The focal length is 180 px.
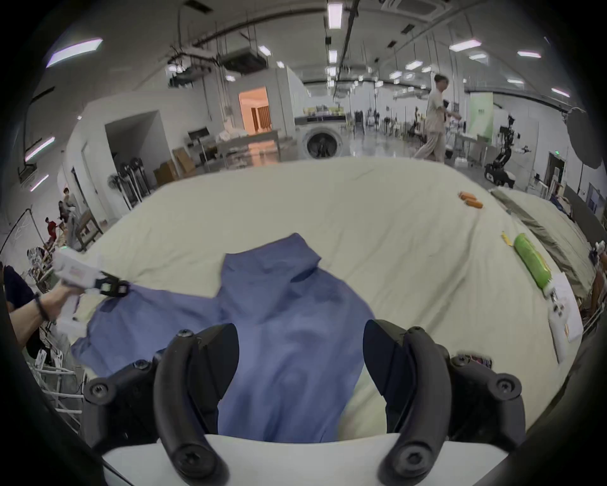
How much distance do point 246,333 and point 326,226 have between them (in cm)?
28.0

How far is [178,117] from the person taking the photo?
388.0 cm

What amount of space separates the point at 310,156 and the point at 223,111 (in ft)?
18.722

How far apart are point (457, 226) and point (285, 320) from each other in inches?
18.05

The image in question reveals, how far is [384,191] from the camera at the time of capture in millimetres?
521

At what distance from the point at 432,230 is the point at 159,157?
6.696m

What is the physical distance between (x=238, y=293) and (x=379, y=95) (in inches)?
348.24

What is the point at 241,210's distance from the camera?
527 millimetres

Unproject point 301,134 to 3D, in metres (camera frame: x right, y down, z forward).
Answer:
(-0.023, -1.244, 1.824)

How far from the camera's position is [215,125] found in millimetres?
5201

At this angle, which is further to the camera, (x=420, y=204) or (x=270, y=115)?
(x=270, y=115)

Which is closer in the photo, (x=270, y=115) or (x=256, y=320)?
(x=256, y=320)

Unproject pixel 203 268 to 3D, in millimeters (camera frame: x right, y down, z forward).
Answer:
(-213, 53, 342)

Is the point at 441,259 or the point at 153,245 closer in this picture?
the point at 441,259

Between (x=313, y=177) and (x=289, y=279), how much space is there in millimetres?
507

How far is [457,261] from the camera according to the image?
0.865 feet

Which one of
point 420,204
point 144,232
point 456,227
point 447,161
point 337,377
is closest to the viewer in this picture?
point 337,377

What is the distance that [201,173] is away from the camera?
4.110 meters

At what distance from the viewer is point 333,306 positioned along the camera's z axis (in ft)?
0.767

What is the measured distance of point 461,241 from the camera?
0.996 feet

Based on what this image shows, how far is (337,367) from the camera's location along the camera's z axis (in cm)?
16.7

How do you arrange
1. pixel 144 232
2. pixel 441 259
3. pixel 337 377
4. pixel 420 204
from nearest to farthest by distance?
1. pixel 337 377
2. pixel 441 259
3. pixel 420 204
4. pixel 144 232

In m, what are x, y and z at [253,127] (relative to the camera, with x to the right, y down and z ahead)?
(-1.982, -4.578, 5.995)
